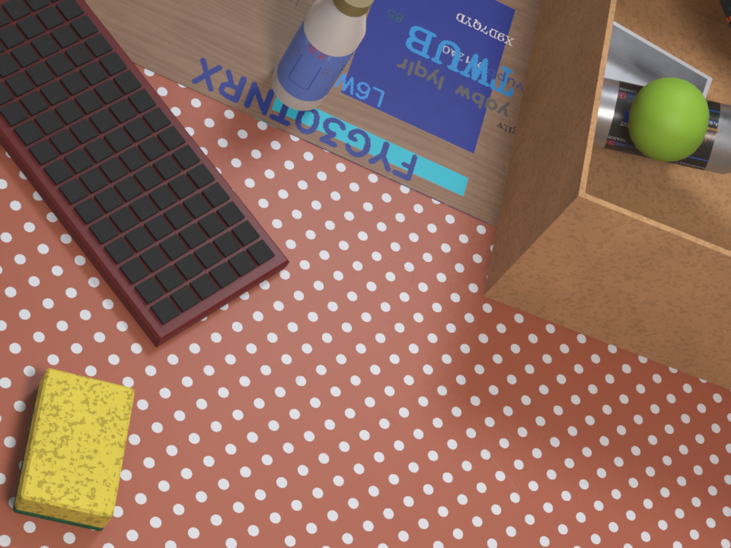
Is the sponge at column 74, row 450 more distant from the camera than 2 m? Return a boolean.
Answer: False
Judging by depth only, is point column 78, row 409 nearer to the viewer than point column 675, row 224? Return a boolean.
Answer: True
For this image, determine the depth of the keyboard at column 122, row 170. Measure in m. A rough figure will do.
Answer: 1.4 m
